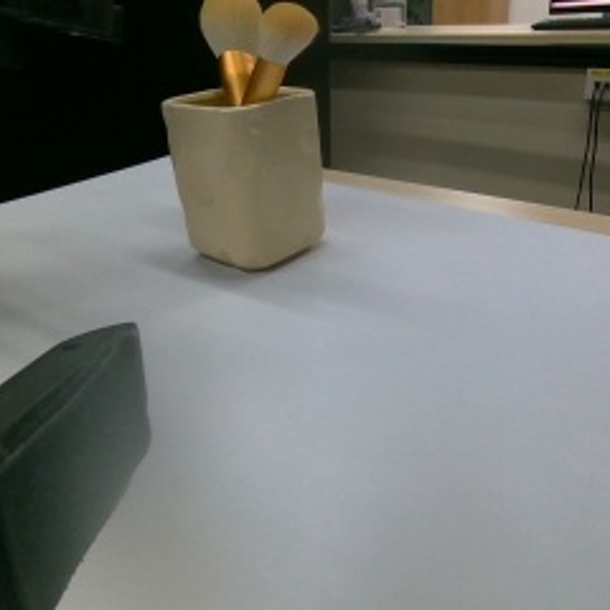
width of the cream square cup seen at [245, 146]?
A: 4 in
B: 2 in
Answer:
A
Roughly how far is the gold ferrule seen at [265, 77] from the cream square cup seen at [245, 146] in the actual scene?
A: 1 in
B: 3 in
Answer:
B
